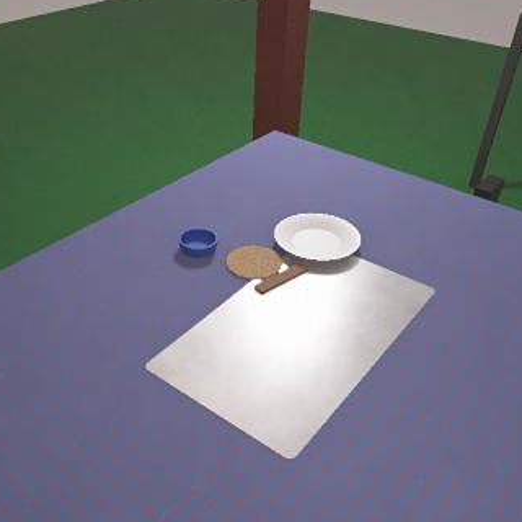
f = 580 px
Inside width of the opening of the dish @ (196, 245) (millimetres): 67
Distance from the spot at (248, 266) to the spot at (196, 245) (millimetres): 121
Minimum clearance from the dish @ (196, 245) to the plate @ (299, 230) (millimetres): 111
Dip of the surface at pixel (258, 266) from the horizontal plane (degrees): 0
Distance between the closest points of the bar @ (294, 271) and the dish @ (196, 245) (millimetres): 126
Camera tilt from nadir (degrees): 55
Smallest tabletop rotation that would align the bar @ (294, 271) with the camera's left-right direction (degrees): 41
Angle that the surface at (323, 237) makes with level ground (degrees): 2
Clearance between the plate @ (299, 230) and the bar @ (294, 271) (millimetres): 12
